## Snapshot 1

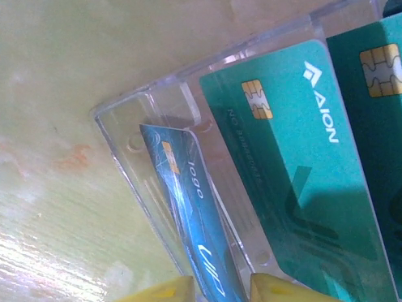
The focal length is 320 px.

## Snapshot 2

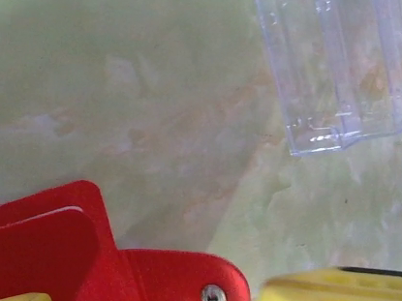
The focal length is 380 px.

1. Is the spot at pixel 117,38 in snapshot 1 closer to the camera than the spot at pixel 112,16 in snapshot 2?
yes
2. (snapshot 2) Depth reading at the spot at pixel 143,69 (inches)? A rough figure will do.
6
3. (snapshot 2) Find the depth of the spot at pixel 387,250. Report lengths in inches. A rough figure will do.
12
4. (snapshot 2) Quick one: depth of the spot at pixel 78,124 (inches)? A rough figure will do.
6
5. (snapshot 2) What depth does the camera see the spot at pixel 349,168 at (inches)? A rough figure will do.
11
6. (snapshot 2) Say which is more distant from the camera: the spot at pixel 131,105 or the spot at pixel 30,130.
spot at pixel 131,105
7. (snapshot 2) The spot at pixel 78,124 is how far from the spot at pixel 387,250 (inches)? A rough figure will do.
11
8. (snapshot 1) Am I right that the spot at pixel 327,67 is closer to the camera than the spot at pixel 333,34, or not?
yes
